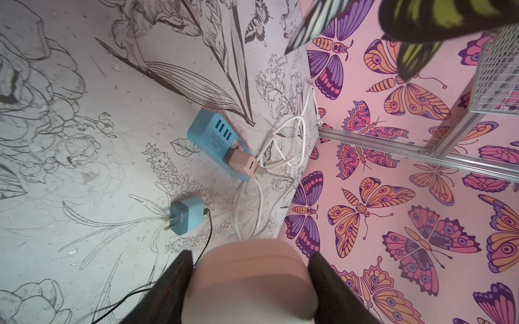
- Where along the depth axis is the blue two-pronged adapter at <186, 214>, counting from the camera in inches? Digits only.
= 10.3
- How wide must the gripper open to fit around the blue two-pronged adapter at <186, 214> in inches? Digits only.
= 2.0
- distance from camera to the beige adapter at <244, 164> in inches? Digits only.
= 10.7
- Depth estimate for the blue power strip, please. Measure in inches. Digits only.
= 10.4
